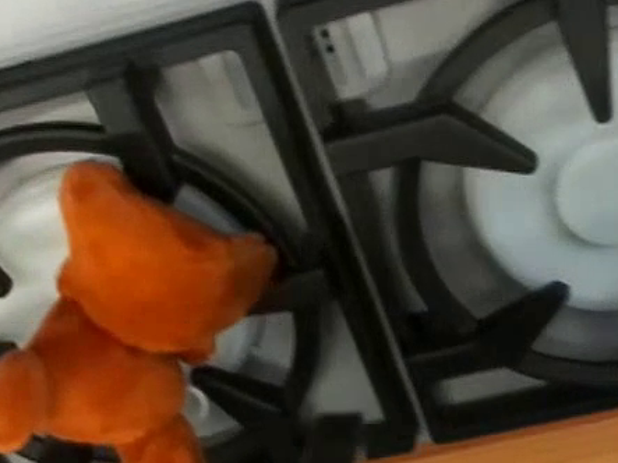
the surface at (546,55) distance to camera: 9.4in
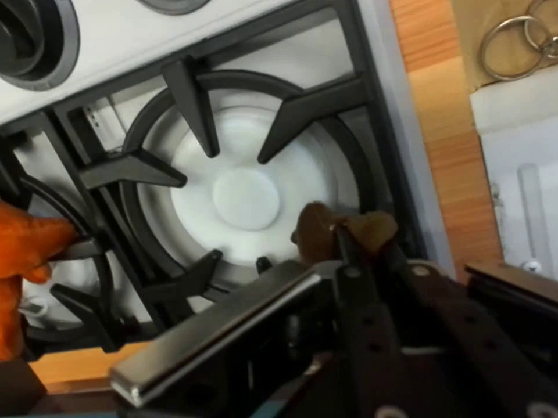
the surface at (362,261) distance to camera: 5.1in
